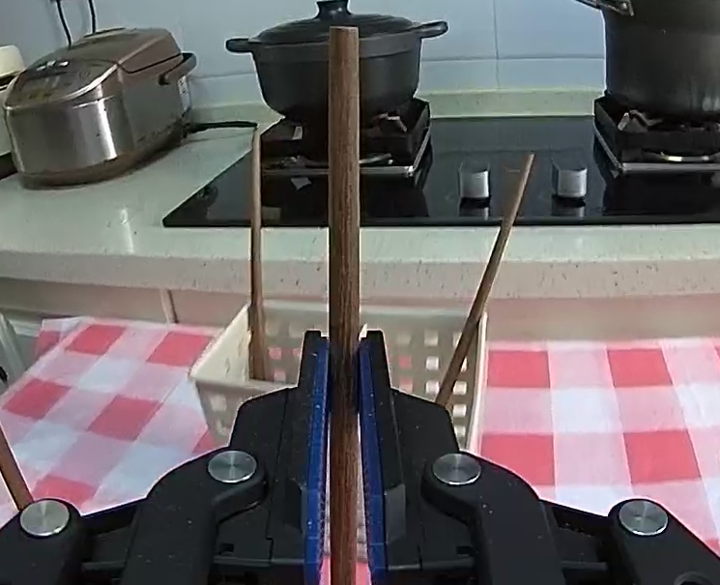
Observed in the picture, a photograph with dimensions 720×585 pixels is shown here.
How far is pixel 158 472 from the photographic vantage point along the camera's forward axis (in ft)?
1.463

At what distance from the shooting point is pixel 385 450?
3.37 inches

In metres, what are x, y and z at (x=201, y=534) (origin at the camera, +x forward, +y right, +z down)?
(0.068, -0.019, 0.031)

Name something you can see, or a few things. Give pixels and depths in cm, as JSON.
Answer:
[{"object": "white slotted utensil basket", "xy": [425, 341], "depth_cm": 35.4}]

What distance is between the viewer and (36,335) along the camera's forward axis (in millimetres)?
734

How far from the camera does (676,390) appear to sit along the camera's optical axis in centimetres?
46.6

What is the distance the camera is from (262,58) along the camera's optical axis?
71.3cm

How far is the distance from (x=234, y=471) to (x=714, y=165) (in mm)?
740

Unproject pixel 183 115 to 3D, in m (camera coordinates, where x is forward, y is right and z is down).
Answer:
(0.970, -0.308, -0.302)

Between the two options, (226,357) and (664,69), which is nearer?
(226,357)

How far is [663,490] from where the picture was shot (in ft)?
1.226

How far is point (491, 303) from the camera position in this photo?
0.547 metres

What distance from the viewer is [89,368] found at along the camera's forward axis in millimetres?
579

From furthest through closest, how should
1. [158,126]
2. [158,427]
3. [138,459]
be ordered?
[158,126] > [158,427] > [138,459]

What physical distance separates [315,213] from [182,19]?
676 mm

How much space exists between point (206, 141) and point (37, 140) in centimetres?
30.5

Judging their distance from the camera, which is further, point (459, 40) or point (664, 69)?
point (459, 40)

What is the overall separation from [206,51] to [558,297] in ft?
2.887
